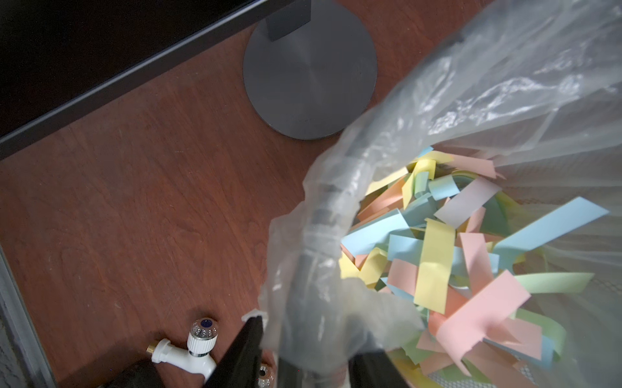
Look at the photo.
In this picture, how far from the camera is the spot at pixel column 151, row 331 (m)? 0.319 m or so.
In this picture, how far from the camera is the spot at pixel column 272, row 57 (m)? 0.318 m or so.
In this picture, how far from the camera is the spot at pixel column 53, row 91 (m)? 0.131 m or so.
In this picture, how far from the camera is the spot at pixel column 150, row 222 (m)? 0.323 m or so.
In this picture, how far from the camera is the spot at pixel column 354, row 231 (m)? 0.177 m or so.
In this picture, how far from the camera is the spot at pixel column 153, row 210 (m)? 0.323 m or so.
